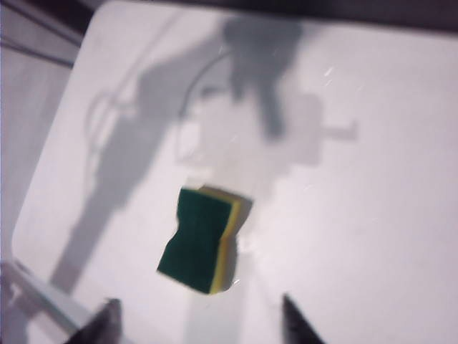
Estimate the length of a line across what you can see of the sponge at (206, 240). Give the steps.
Real span: about 6.3 cm
Endpoints: (176, 231), (230, 247)
Apparent span = sqrt((230 - 176)^2 + (247 - 231)^2) = 56 px
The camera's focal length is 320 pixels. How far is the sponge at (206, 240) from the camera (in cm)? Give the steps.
Distance = focal length * real span / apparent span = 320 * 6.3 / 56 = 36.0 cm
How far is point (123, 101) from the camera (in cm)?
48.8
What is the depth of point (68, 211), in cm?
50.6
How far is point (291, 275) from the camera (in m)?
0.337
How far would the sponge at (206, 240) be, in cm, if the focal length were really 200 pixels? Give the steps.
Distance = focal length * real span / apparent span = 200 * 6.3 / 56 = 22.5 cm
